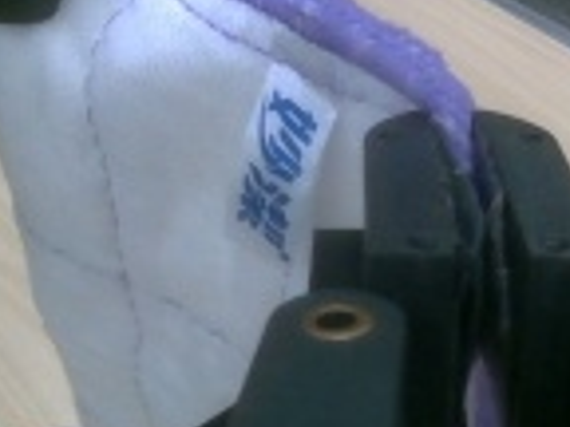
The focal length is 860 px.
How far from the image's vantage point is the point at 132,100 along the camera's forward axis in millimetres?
132

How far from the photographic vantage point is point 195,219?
135 mm

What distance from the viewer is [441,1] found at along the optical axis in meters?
0.564

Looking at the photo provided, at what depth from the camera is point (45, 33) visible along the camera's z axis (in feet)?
0.497

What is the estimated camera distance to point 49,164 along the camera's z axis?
0.530 ft

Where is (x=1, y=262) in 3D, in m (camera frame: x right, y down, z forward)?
(-0.146, 0.024, 0.469)

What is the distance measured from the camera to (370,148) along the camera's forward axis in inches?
3.61

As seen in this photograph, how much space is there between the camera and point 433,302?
0.248ft

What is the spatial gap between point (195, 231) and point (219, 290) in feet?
0.037

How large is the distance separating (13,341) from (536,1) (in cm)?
126.2

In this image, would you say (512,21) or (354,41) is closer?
(354,41)

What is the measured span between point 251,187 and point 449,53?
17.37 inches

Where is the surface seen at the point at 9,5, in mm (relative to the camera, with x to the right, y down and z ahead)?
(-46, -35, 146)

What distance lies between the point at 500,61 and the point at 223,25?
444 millimetres

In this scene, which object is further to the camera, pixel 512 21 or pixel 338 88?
pixel 512 21

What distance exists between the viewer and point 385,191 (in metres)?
0.083

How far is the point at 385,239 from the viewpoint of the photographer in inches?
3.02

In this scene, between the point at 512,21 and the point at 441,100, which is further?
the point at 512,21

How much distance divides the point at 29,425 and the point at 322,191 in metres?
0.342

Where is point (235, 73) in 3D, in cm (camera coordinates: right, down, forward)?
(-0.6, -1.9, 11.5)
